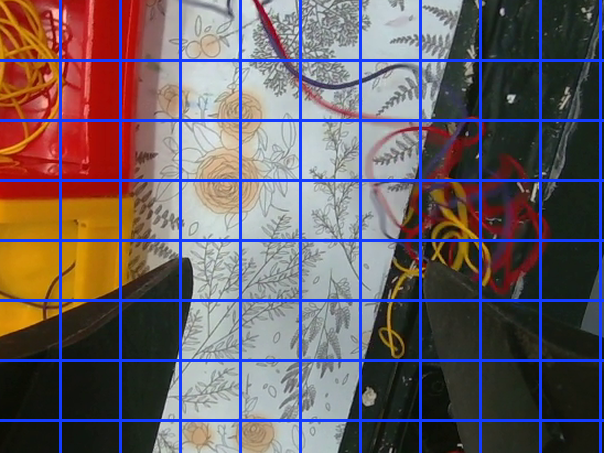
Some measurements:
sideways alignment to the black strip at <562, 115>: Right 16.3 cm.
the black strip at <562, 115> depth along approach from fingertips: 14.9 cm.
